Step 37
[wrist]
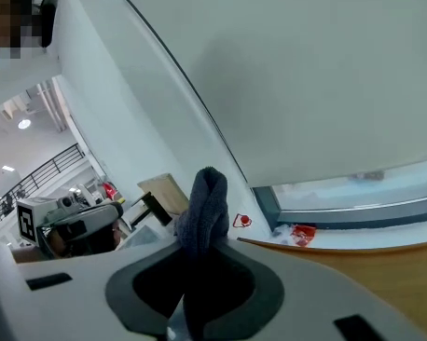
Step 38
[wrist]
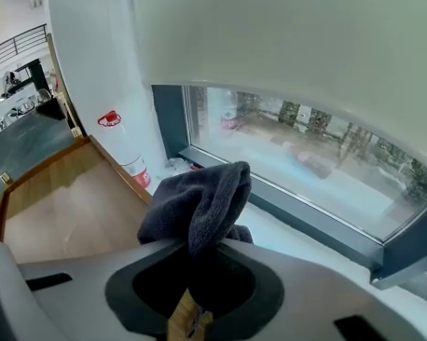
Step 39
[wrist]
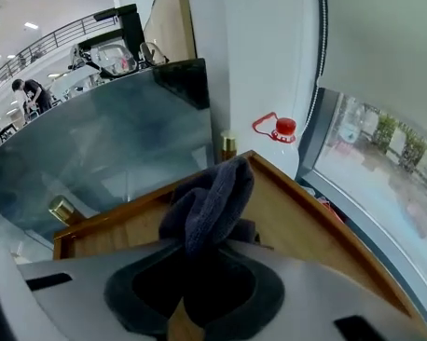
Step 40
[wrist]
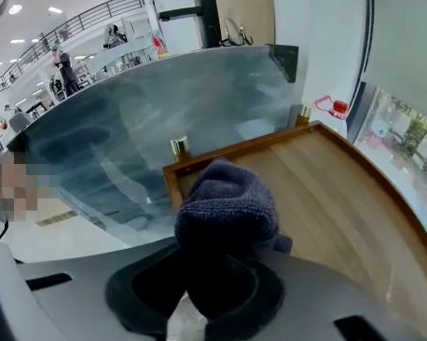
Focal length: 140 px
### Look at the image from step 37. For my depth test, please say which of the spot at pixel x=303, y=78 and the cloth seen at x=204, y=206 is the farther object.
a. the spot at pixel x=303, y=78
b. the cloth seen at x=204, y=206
a. the spot at pixel x=303, y=78

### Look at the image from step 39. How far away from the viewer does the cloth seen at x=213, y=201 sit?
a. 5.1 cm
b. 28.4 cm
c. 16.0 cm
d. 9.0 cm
d. 9.0 cm

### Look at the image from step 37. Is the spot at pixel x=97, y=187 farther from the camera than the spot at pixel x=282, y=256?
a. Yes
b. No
a. Yes

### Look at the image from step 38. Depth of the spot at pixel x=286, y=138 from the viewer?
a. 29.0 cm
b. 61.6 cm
b. 61.6 cm

